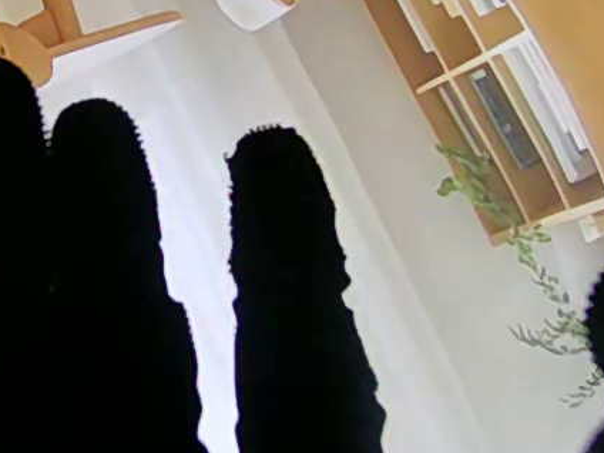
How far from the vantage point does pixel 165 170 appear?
1.590ft

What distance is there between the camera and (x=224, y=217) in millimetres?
493

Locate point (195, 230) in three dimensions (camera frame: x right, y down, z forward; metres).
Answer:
(-0.068, 0.002, 0.485)

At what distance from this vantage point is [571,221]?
0.59 m

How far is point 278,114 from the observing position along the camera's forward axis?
51.6cm

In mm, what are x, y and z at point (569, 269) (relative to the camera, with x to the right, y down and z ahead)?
(178, 27, 579)

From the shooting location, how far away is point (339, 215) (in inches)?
20.43

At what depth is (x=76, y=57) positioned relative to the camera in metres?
0.47

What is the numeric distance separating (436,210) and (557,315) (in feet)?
0.36

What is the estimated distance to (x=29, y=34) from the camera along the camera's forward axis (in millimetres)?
466

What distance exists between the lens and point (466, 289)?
1.787ft

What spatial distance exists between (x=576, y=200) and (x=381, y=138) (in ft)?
0.49

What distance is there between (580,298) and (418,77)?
0.19m

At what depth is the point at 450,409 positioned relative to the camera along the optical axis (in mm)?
528

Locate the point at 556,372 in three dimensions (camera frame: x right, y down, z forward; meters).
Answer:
(0.163, 0.094, 0.563)

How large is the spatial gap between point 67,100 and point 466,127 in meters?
0.28
